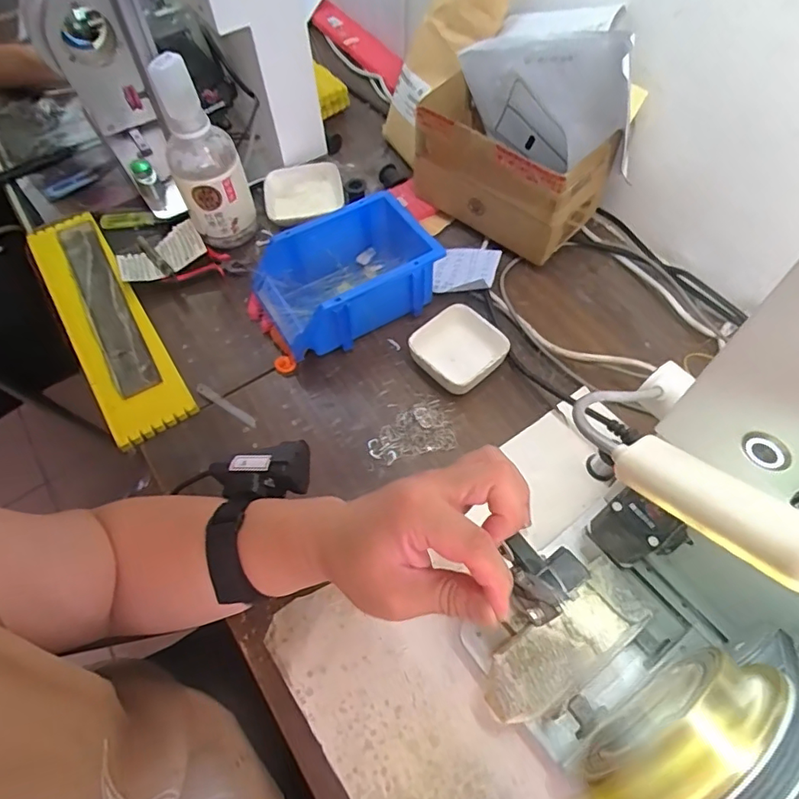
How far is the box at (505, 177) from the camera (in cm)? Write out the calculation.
Edge pixels: (416, 128), (601, 199)
Actual span: about 23.4 cm
Span in the image = sqrt((601 - 416)^2 + (199 - 128)^2) = 198 px
Focal length: about 540 px
Distance = focal length * actual span / span in the image = 540 * 23.4 / 198 = 63.8 cm
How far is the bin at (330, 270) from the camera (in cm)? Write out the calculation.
Edge pixels: (270, 320), (433, 237)
Actual span: about 20.2 cm
Span in the image = sqrt((433 - 270)^2 + (320 - 237)^2) = 183 px
Distance = focal length * actual span / span in the image = 540 * 20.2 / 183 = 59.6 cm
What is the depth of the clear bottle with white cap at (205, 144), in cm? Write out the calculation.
Edge pixels: (162, 53), (239, 246)
Actual span: about 23.2 cm
Span in the image = sqrt((239 - 162)^2 + (246 - 53)^2) = 208 px
Distance = focal length * actual span / span in the image = 540 * 23.2 / 208 = 60.2 cm
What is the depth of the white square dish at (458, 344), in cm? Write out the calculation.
Edge pixels: (430, 319), (487, 376)
Actual span: about 8.4 cm
Span in the image = sqrt((487 - 430)^2 + (376 - 319)^2) = 81 px
Distance = focal length * actual span / span in the image = 540 * 8.4 / 81 = 56.0 cm
